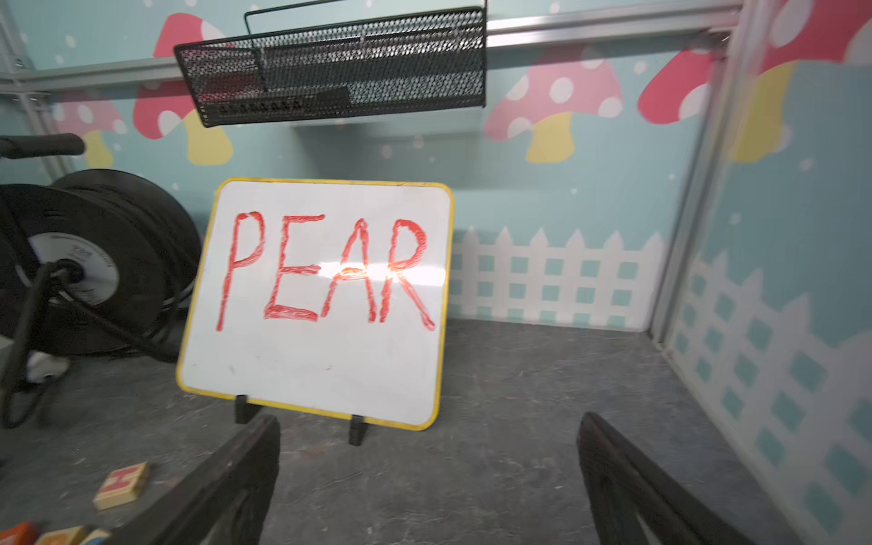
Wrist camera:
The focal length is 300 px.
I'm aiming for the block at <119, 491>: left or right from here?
For the block at <119, 491>, it's left.

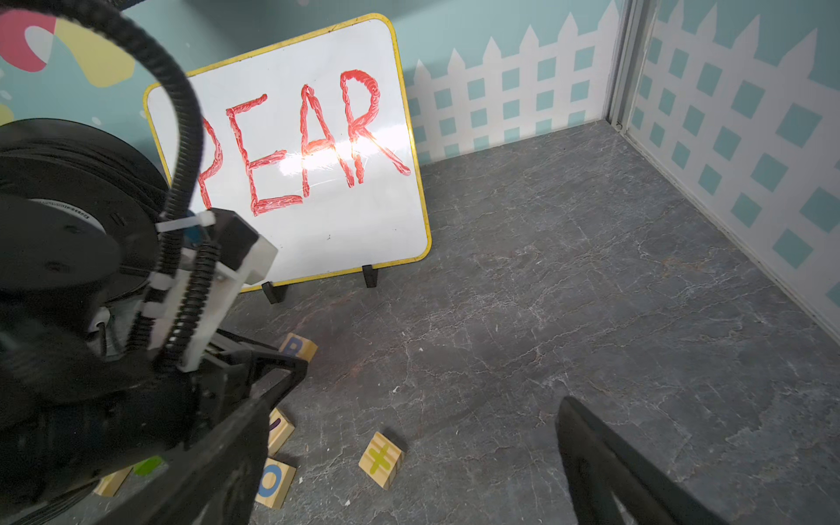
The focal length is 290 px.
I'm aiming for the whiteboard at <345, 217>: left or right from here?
For the whiteboard at <345, 217>, it's left.

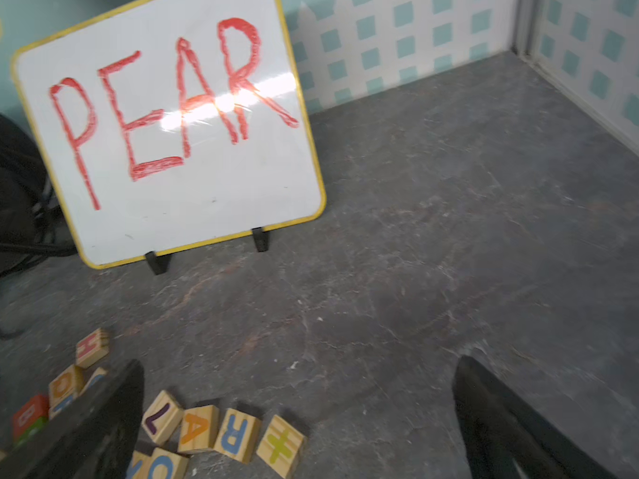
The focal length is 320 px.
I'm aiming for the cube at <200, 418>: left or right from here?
For the cube at <200, 418>, it's left.

